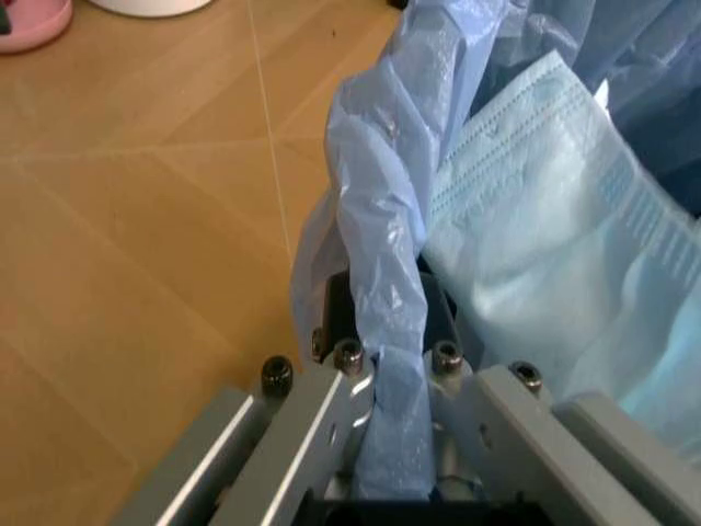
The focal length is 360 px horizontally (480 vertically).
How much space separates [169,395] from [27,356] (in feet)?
0.567

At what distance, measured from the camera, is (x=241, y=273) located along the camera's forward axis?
52.3 centimetres

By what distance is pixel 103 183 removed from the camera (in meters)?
0.553

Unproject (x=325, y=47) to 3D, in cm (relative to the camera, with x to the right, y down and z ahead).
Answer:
(-4.9, -36.9, 81.0)

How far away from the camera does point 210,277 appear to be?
20.13 inches

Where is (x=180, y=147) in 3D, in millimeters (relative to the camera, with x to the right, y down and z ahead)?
(-289, -149, 609)

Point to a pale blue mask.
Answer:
[547,275]

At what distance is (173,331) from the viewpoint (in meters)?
0.469

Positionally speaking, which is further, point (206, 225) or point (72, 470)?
point (206, 225)

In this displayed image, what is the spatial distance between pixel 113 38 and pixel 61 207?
33.7 centimetres

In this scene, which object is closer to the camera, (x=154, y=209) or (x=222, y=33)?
(x=154, y=209)

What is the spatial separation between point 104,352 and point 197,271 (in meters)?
0.136

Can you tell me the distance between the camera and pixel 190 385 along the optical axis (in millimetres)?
443

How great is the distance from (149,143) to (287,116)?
0.805 ft

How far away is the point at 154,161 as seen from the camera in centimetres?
58.8

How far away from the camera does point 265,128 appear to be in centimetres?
66.3

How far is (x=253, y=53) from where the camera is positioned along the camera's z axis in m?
0.759

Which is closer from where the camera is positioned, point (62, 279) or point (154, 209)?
point (62, 279)
